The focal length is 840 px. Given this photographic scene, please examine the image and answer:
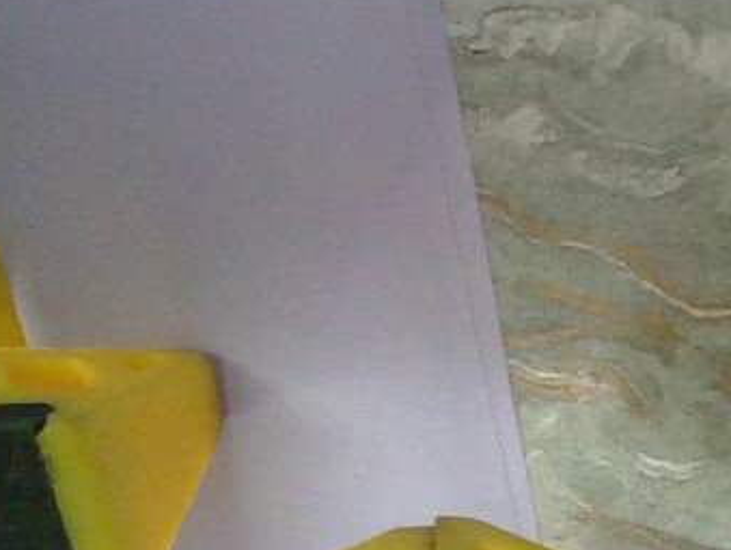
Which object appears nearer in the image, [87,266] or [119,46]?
[119,46]

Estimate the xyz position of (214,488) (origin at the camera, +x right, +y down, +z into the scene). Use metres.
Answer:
(-0.030, 0.043, 0.176)

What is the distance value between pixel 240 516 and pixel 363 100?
0.095m

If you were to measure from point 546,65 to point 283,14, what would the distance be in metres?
0.042

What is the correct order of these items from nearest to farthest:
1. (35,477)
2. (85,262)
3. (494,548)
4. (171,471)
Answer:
1. (494,548)
2. (35,477)
3. (171,471)
4. (85,262)

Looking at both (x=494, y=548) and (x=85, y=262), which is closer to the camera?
(x=494, y=548)

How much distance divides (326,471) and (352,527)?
11 mm

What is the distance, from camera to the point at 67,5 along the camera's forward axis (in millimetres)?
150

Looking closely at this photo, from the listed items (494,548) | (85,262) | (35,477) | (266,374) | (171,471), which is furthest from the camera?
(85,262)

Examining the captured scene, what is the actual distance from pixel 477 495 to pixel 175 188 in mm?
72

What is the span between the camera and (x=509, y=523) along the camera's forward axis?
12.2 centimetres

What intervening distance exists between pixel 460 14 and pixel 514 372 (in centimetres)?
4.7

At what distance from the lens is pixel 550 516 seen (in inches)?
4.60

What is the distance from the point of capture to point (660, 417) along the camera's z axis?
10.0 centimetres

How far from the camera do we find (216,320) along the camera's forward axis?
153 mm

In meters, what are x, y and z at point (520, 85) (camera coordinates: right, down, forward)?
(0.018, -0.022, 0.098)

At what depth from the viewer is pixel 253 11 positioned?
123mm

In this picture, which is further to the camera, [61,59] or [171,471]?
[61,59]

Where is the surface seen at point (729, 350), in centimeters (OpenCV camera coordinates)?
(4.1, 0.8, 9.1)

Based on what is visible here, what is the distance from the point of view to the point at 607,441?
10.6 cm

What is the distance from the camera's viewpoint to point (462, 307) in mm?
115

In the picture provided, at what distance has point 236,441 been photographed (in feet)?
0.535
